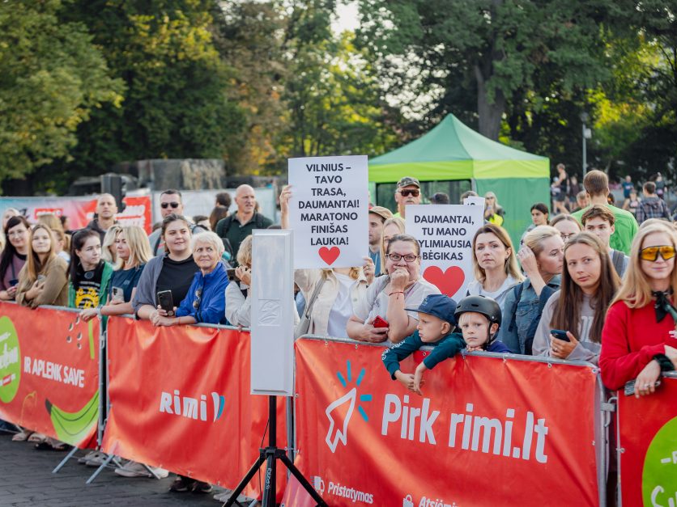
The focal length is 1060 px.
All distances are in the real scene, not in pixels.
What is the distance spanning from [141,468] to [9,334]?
106 inches

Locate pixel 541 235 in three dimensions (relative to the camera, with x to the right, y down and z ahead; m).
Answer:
(1.24, -0.11, 6.48)

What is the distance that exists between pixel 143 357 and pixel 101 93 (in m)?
30.3

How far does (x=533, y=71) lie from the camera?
4217cm

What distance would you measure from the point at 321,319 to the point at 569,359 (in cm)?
250

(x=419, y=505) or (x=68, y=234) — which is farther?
(x=68, y=234)

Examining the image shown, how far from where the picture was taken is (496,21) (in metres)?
41.4

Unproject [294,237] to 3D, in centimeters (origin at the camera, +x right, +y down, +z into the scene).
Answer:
(-30, -11, 713)

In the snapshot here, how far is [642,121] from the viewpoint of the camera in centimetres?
5061

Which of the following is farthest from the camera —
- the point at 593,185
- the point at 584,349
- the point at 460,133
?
the point at 460,133

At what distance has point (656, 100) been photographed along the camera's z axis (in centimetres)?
4568

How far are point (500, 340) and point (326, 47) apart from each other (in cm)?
3969

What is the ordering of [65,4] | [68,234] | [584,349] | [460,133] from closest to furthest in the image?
1. [584,349]
2. [68,234]
3. [460,133]
4. [65,4]

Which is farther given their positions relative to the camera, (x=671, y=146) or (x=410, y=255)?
(x=671, y=146)

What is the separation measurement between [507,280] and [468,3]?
36265 millimetres

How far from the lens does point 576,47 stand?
137 feet

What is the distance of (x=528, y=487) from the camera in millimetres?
5276

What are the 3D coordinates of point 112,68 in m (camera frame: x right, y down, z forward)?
(-8.96, -7.37, 42.38)

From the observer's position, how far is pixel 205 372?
775 centimetres

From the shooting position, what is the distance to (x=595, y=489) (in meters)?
4.93

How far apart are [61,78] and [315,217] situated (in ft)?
96.4

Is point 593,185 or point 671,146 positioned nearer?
point 593,185

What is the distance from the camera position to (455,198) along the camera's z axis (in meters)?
24.2
